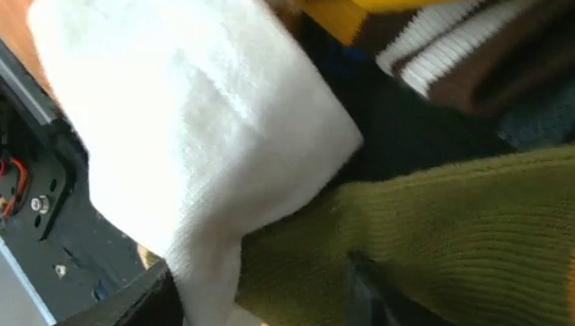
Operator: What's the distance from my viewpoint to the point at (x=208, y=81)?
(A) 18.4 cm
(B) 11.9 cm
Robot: B
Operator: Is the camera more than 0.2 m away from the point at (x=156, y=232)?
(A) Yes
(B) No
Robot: B
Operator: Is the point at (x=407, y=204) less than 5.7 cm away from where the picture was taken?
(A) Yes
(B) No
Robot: B
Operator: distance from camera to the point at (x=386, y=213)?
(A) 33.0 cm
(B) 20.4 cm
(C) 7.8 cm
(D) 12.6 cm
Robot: D
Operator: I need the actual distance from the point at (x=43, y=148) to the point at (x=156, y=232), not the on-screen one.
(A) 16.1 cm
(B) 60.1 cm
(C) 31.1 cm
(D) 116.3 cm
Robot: C
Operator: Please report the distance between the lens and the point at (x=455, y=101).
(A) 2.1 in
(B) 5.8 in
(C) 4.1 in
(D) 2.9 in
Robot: C
